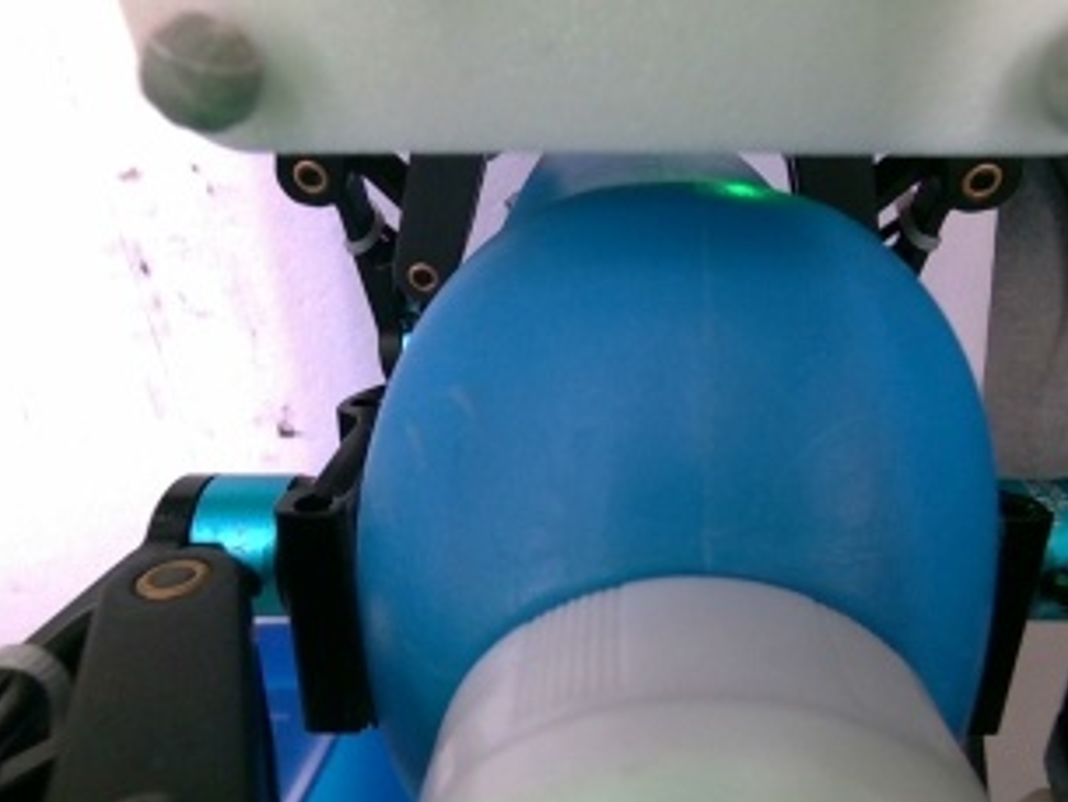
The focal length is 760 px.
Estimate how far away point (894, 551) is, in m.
0.066
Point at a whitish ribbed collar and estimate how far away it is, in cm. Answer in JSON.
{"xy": [695, 702], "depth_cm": 5.0}
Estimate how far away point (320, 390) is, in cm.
28.4
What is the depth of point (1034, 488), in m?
0.090
